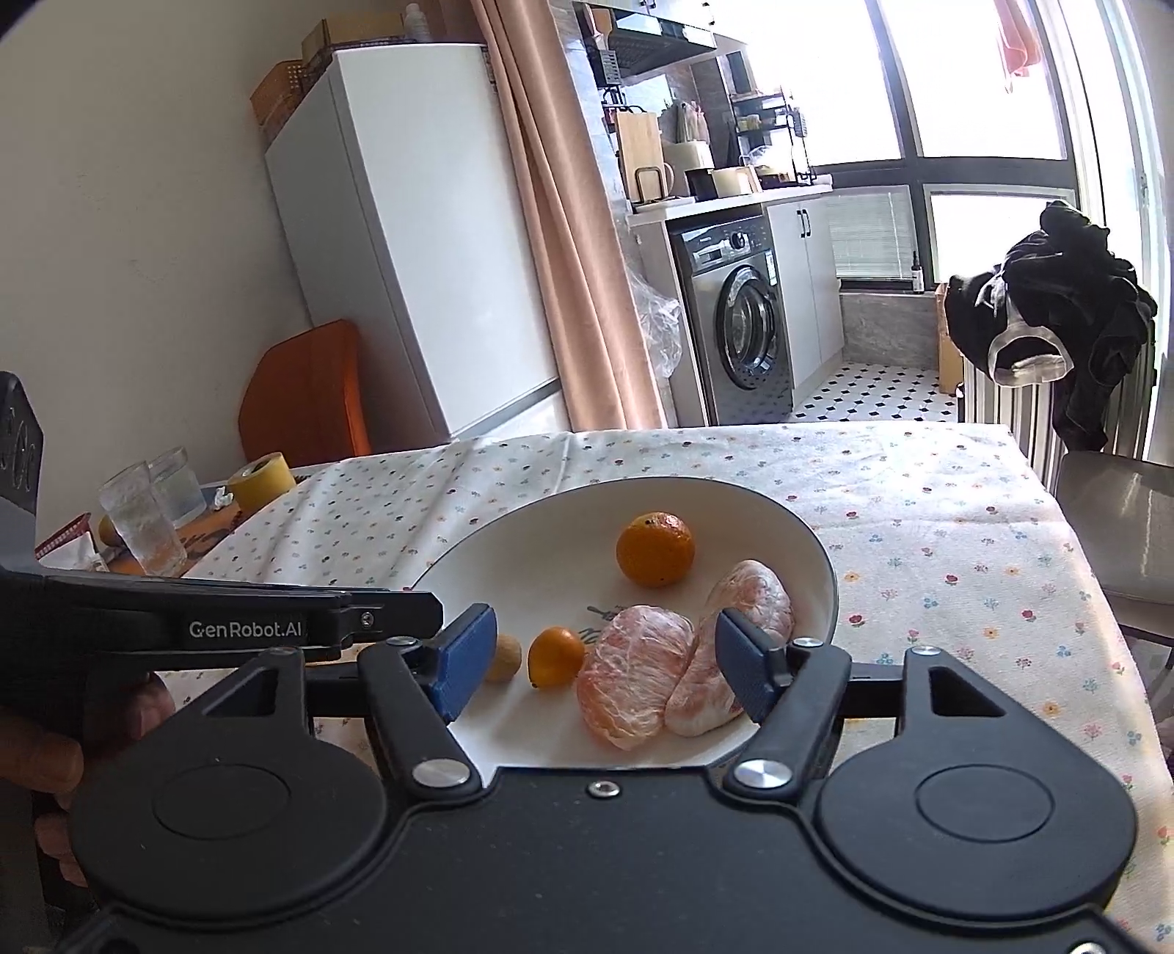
Side to side, the width of the small orange at (654, 548) is about 4.1 centimeters.
